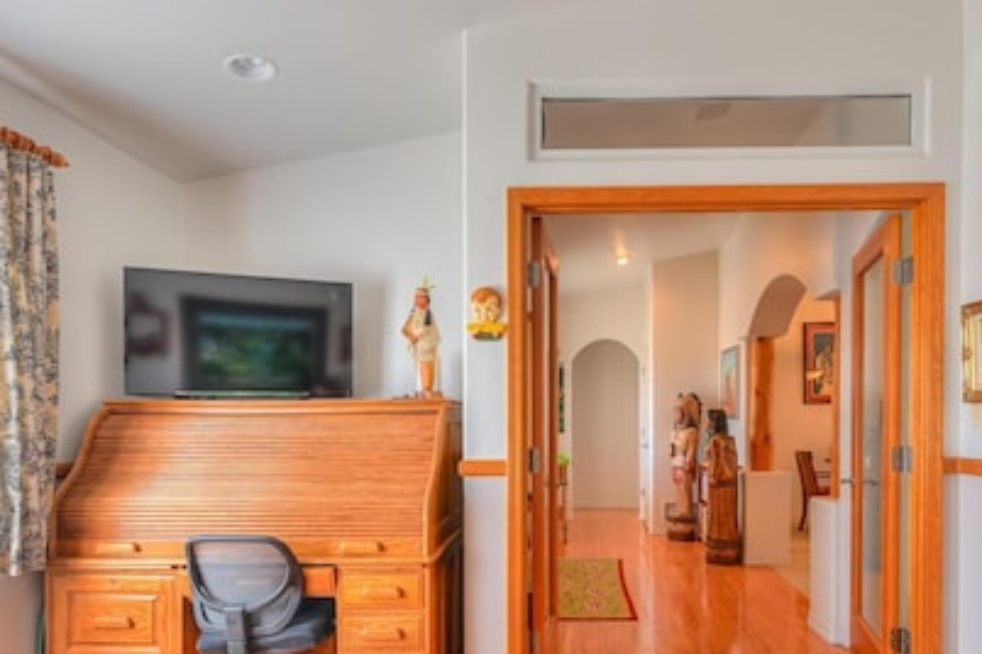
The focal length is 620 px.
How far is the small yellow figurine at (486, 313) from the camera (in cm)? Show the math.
Opposite edges: (486, 285), (486, 340)
Physical size ~ 21.0 cm
Size in pixels = 340 - 285 = 55 px
Depth = focal length * physical size / size in pixels = 620 * 21.0 / 55 = 236.7 cm
